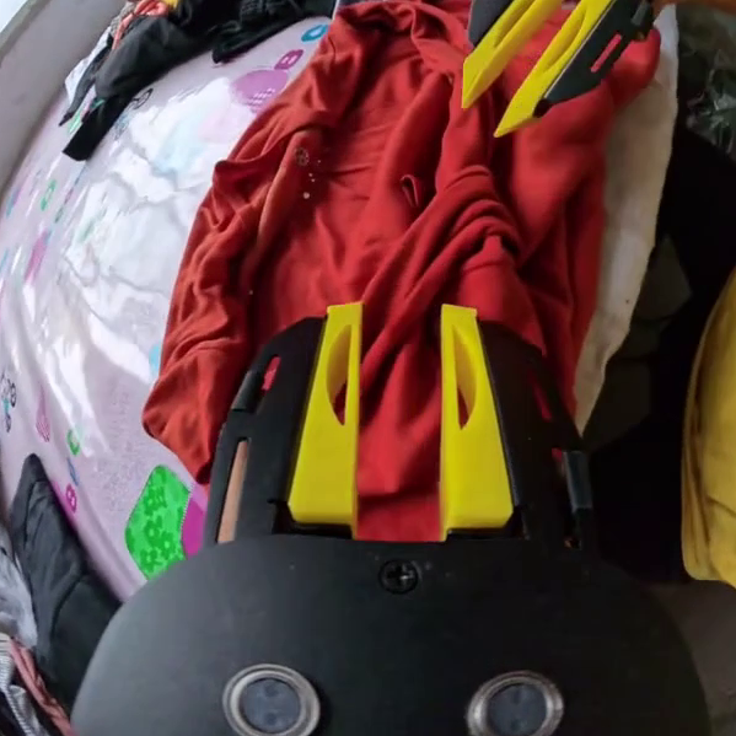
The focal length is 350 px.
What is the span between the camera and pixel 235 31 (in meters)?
0.47

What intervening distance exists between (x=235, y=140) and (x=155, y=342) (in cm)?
32.2

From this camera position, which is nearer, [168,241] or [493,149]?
[493,149]

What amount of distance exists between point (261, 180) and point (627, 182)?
0.42 metres

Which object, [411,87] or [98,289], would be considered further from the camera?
[98,289]

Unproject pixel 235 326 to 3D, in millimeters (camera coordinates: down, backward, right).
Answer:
(-40, -342, -137)

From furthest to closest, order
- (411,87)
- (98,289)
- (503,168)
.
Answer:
(98,289)
(411,87)
(503,168)

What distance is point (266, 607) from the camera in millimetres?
49

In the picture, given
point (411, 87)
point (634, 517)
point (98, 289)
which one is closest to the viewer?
point (411, 87)

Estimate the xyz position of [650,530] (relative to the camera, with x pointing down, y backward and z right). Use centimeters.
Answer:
(25.0, -36.5, 39.2)

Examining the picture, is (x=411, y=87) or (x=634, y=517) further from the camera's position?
(x=634, y=517)

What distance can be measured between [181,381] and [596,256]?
1.354 ft

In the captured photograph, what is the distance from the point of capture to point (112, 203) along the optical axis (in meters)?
0.55

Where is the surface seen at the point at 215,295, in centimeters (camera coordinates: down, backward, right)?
(-7.3, -34.2, -16.3)

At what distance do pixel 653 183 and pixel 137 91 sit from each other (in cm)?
115.2

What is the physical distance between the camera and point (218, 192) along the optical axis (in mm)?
391

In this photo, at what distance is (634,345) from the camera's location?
1.849ft

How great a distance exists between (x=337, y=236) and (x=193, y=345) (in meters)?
0.19

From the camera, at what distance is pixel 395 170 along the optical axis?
0.929 ft

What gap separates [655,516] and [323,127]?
0.69 m

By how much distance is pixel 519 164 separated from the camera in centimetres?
24.6

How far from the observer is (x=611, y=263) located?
0.25 metres

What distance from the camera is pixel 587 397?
250 mm
